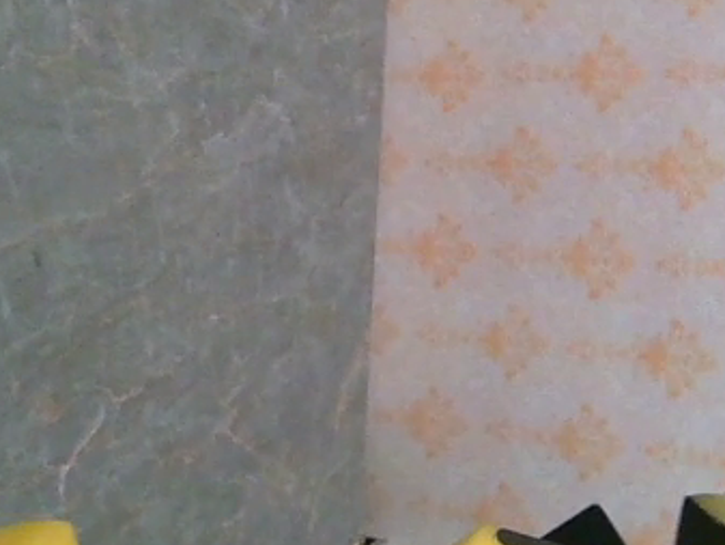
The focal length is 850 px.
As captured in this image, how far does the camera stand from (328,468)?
59.4 cm

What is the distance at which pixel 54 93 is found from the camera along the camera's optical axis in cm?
32.2

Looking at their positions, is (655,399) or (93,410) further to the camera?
(655,399)

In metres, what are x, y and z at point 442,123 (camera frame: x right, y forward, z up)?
(0.065, 0.690, 0.122)

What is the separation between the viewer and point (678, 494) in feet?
2.093

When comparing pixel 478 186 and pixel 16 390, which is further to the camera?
pixel 478 186

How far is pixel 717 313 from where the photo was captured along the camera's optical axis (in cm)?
62.1

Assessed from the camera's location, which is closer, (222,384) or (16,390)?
(16,390)

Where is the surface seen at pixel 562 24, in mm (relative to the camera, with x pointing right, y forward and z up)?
(157, 651, 194)

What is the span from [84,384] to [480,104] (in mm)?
428

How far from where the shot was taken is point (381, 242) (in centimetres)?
70.8

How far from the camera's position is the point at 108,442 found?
37.2cm

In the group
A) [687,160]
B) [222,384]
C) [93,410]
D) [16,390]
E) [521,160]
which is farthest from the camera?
[521,160]

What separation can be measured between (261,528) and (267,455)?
4.3 cm

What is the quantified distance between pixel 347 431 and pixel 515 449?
0.478ft

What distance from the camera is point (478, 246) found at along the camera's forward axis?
68.4cm

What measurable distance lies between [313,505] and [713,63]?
42.6cm

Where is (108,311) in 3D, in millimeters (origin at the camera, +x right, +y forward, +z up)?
(-109, 364, -16)

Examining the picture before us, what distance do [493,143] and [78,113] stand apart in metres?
0.407

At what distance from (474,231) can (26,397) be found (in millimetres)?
430

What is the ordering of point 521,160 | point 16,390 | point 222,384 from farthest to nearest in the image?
point 521,160 → point 222,384 → point 16,390

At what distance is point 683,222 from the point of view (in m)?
0.626

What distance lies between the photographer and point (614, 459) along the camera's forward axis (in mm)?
653
